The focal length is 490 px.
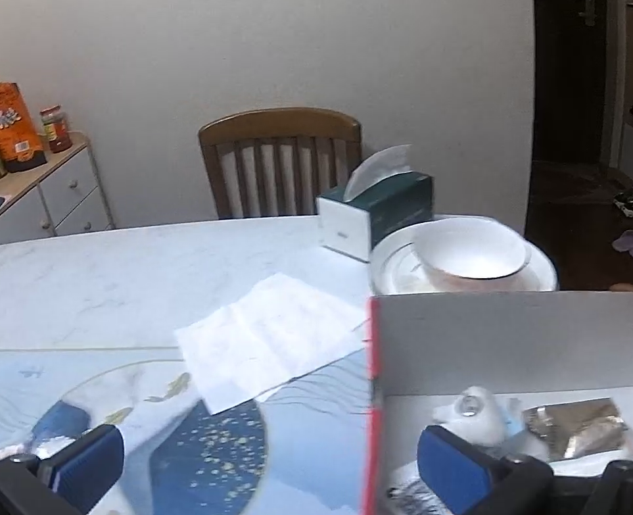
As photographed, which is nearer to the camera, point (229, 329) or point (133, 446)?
point (133, 446)

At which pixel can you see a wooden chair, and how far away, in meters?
(281, 156), 1.355 meters

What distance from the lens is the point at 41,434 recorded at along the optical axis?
40.5 centimetres

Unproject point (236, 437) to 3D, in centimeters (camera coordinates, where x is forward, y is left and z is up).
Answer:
(39.5, 6.8, -15.3)

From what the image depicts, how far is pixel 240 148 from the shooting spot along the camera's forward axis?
1.348 m

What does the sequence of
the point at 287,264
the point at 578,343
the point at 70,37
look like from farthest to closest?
the point at 70,37 > the point at 287,264 > the point at 578,343

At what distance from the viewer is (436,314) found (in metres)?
0.374

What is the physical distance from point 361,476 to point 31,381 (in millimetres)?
380

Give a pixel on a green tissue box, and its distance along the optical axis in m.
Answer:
[375, 214], 0.592 m

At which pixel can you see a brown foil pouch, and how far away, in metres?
[580,423], 0.317 metres

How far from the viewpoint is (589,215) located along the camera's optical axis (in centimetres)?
231.7

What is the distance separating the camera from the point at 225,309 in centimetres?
55.5

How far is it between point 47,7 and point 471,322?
1.407m

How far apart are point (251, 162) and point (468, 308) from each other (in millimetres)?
1092

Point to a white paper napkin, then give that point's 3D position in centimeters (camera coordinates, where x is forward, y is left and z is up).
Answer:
(270, 341), at (50.0, 4.7, -8.6)

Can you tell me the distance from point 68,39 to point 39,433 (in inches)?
47.64

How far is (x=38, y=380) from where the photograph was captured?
47.4 cm

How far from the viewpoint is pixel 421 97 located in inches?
49.89

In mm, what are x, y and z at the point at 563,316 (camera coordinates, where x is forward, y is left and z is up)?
(363, -203, -43)

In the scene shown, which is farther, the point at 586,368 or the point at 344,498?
the point at 586,368

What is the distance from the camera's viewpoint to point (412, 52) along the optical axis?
1.208m
